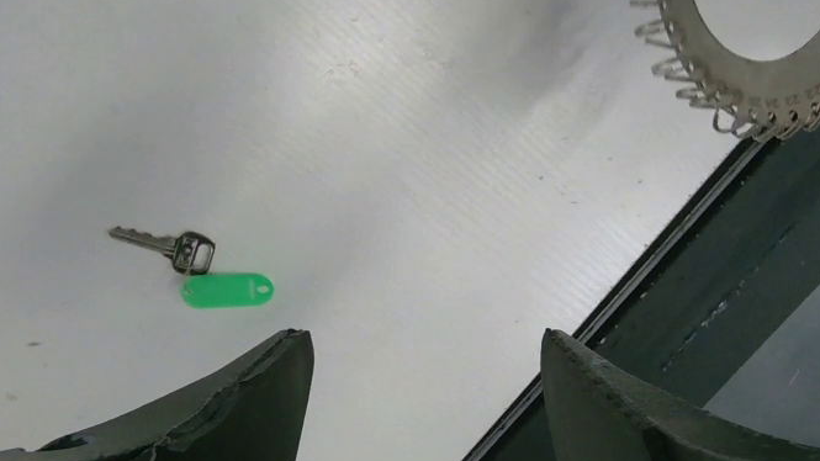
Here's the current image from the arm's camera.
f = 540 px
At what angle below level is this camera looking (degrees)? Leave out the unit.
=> 70
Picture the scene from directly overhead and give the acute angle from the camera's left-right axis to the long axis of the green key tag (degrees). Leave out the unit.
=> 7
